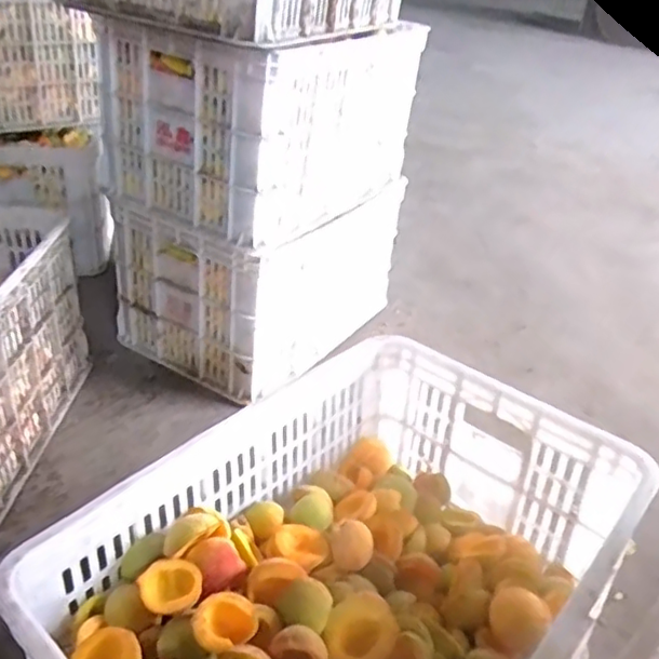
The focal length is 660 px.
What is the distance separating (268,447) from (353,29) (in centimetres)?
64.2

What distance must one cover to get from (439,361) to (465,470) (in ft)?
0.443

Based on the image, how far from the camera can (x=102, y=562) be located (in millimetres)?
565

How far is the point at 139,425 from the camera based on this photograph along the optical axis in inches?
42.83

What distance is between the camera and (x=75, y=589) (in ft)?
1.821

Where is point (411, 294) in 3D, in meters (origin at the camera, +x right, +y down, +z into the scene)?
(0.170, -0.073, 1.378)

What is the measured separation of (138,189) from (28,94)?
1.602 feet

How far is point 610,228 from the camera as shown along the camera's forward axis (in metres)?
1.858

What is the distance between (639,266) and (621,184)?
585 mm

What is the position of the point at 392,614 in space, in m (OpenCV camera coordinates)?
(0.055, 0.246, 0.572)

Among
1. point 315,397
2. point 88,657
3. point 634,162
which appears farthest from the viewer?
point 634,162

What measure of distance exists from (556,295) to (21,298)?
111.9 centimetres

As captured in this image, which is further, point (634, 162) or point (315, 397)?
point (634, 162)

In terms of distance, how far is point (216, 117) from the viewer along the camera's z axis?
87.1cm

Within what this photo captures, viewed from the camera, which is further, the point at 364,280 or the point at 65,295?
the point at 364,280

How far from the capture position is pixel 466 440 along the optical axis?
76.2cm

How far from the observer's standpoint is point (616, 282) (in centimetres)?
158.3

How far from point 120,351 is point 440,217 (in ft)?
2.870

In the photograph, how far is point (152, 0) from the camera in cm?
78.8

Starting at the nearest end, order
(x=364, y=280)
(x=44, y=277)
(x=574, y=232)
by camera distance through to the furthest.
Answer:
(x=44, y=277)
(x=364, y=280)
(x=574, y=232)

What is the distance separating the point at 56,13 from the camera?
1239 mm

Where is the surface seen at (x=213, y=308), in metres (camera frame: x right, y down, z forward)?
(-0.184, -0.033, 1.049)

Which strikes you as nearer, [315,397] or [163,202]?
[315,397]
